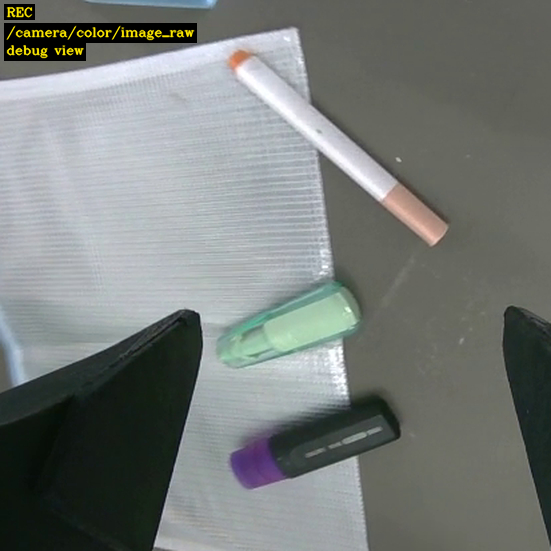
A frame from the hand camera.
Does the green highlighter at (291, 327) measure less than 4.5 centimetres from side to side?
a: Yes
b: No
a
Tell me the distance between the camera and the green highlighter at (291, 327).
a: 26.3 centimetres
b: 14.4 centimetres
a
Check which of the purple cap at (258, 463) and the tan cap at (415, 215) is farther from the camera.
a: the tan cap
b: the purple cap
b
